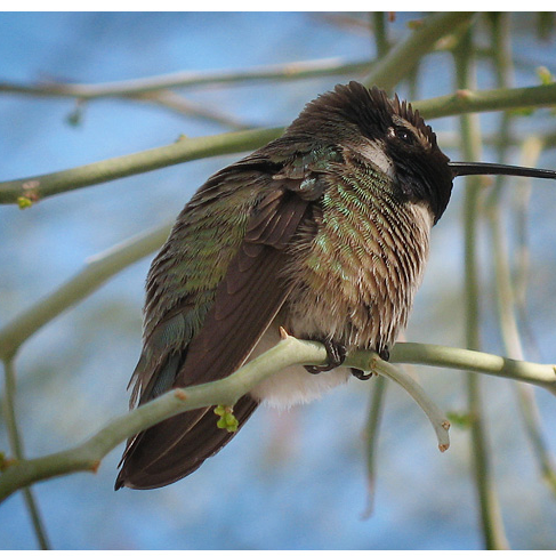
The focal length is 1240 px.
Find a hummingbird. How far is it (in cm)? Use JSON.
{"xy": [290, 266], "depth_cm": 18.0}
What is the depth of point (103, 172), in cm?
17.7
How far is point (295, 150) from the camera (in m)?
0.194
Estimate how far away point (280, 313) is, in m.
0.181
